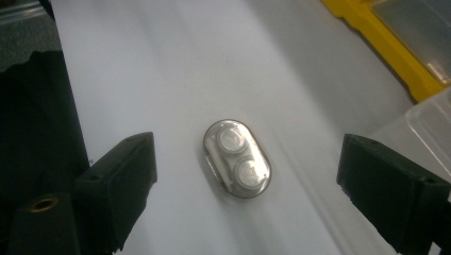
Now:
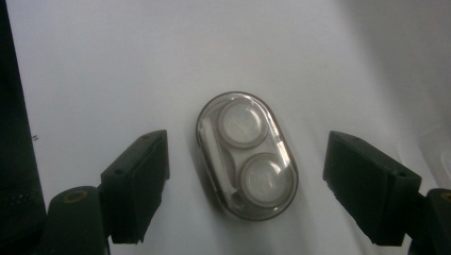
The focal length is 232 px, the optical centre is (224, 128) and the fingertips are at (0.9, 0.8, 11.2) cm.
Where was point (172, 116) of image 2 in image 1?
[185, 140]
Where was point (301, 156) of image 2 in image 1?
[273, 158]
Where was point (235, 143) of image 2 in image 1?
[229, 151]
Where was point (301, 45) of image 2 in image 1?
[266, 88]
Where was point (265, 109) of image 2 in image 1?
[246, 129]
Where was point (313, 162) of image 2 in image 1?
[282, 162]
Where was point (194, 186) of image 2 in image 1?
[203, 185]
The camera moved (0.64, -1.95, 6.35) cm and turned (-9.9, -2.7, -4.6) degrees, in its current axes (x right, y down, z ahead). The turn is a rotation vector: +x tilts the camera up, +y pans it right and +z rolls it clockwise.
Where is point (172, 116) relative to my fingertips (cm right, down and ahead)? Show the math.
In image 1: (185, 140)
Lens distortion: small
Without the rotation = (185, 140) rotated by (9.9, 2.7, 4.6) degrees = (197, 97)
Parallax in x = 197 - 172 = 25 px
Pixels from centre = 197 - 224 = -27 px
Depth = (focal length × move right - pixels from centre × move ahead) / parallax = (232 × 0.64 - (-27) × 6.35) / 25 = (148.48 - (-171.45)) / 25 = 319.93 / 25 = 12.8 cm
Right of the camera = (x - centre x) × depth / focal length = (172 - 224) × 12.8 / 232 = -2.9 cm
Down from the camera = (y - centre y) × depth / focal length = (116 - 128) × 12.8 / 232 = -0.7 cm
Offset = (right, down, depth) - fingertips = (-2.9, -0.7, 12.8) - (0.9, 0.8, 11.2) = (-3.8, -1.5, 1.6) cm
Between the fingers? no
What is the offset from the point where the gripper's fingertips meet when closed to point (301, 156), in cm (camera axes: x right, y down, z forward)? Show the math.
In image 1: (273, 158)
Lens distortion: small
Without the rotation = (273, 158) rotated by (9.9, 2.7, 4.6) degrees = (283, 122)
Parallax in y = 122 - 156 = -34 px
Pixels from centre = 122 - 128 = -6 px
Depth = (focal length × move down - pixels from centre × move ahead) / parallax = (232 × (-1.95) - (-6) × 6.35) / (-34) = (-452.4 - (-38.1)) / (-34) = -414.3 / (-34) = 12.2 cm
Right of the camera = (x - centre x) × depth / focal length = (301 - 224) × 12.2 / 232 = 4.0 cm
Down from the camera = (y - centre y) × depth / focal length = (156 - 128) × 12.2 / 232 = 1.5 cm
Offset = (right, down, depth) - fingertips = (4.0, 1.5, 12.2) - (0.9, 0.8, 11.2) = (3.1, 0.7, 1.0) cm
Between the fingers? maybe
